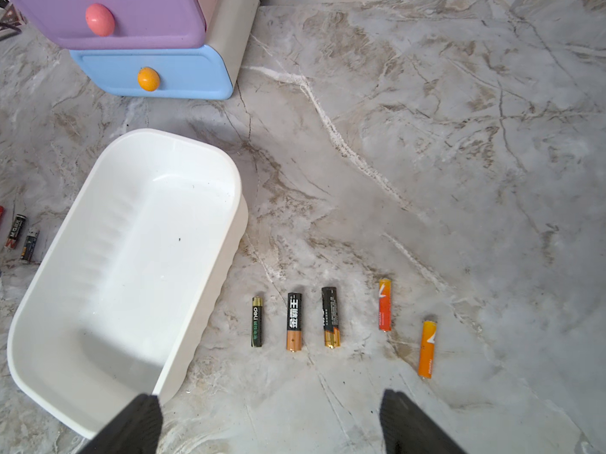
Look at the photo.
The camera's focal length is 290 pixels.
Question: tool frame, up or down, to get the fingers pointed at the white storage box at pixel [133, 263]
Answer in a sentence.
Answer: For pointing at the white storage box at pixel [133, 263], the required vertical shift in the gripper frame is down.

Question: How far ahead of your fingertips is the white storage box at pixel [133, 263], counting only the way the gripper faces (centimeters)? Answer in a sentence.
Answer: Along the tool axis, the white storage box at pixel [133, 263] sits beyond the tool tip by 22.0 cm.

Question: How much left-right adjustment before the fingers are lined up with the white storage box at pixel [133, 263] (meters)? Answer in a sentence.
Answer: The side-to-side move that centers the gripper on the white storage box at pixel [133, 263] is 0.160 m left.

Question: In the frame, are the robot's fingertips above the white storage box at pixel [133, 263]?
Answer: No.

